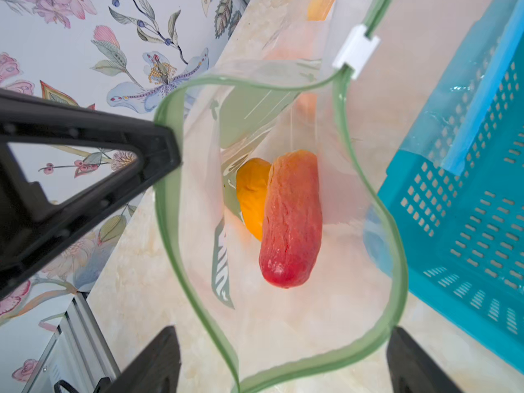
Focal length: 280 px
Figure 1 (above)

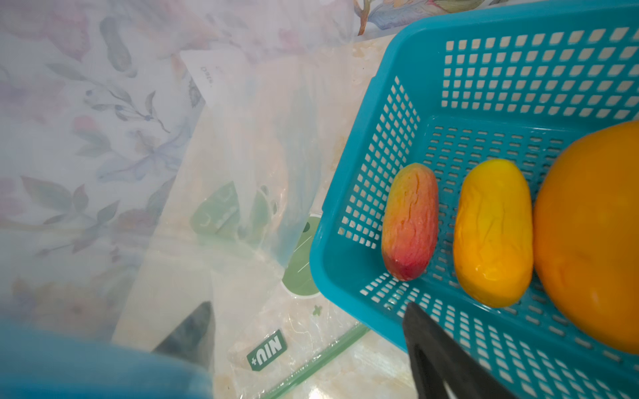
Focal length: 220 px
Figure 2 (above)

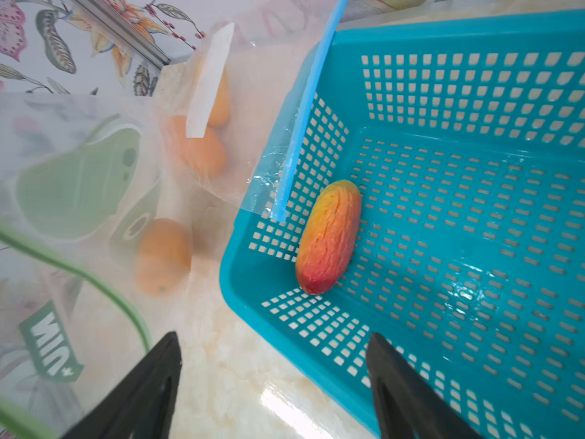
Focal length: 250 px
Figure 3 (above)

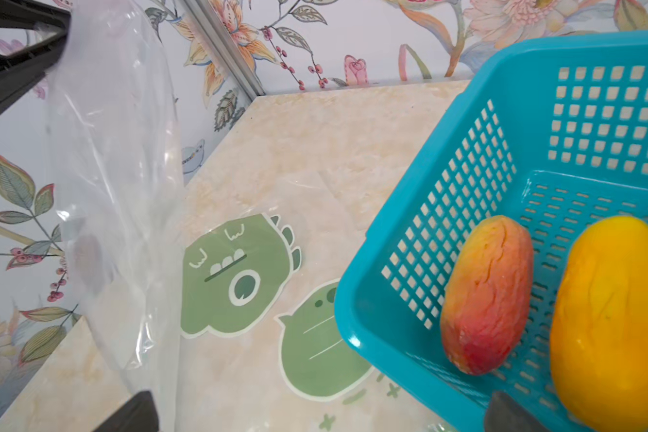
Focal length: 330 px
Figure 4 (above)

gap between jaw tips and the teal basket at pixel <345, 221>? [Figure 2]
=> approximately 12.8 cm
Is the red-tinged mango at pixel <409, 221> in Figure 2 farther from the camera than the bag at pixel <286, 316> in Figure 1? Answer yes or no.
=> no
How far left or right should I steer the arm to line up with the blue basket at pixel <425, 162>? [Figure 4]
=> right: 7.1 cm
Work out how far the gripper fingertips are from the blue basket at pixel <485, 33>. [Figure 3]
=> approximately 23.2 cm
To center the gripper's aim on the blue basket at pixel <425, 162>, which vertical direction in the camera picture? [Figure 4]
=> up
